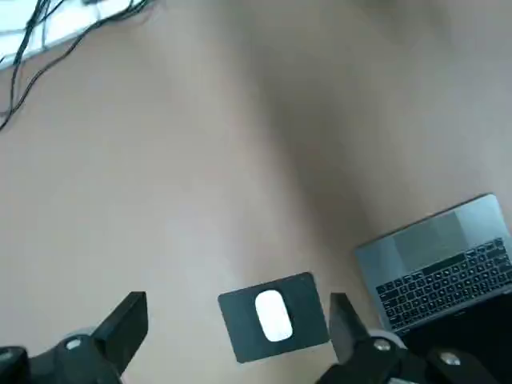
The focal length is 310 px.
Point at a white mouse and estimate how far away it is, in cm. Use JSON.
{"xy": [272, 314], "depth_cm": 65.4}
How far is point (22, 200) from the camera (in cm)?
65.0
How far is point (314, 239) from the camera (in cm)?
64.1
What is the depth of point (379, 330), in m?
0.654
